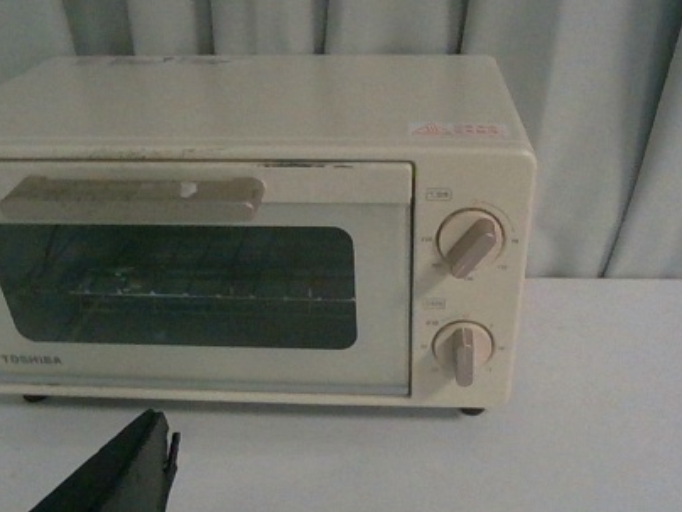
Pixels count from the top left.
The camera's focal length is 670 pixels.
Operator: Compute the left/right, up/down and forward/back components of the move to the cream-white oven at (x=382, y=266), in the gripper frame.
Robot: right 0.005 metres, down 0.123 metres and forward 0.257 metres
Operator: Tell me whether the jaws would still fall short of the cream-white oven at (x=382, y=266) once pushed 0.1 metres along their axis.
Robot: yes
